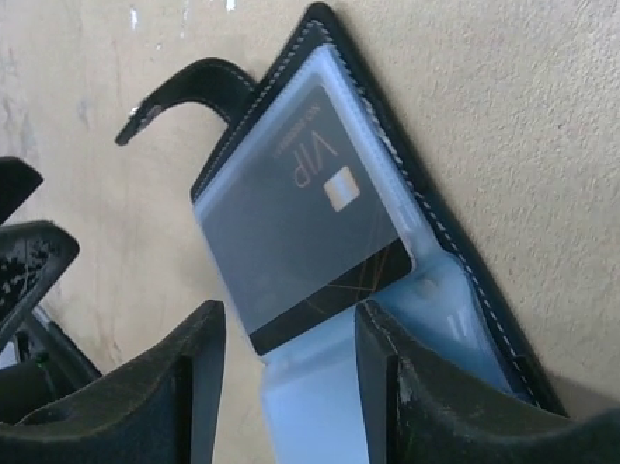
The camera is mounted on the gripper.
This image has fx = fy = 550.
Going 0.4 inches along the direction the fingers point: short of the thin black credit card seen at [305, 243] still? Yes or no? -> Yes.
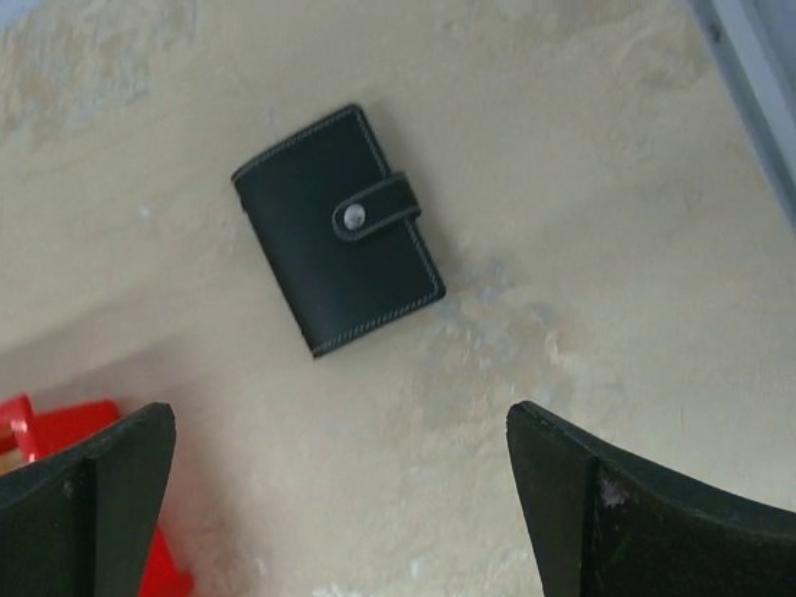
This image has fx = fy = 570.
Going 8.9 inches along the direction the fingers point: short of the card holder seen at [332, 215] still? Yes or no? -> No.
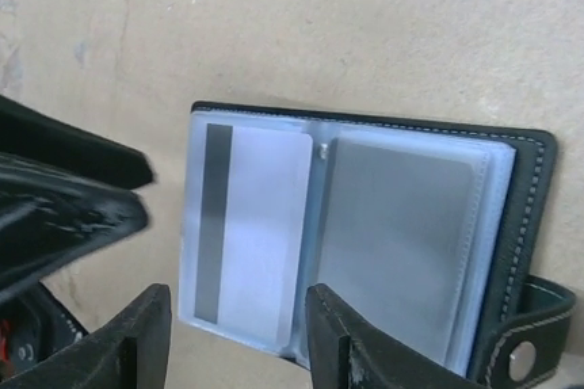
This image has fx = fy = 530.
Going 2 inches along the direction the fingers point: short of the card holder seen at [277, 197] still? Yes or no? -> Yes.
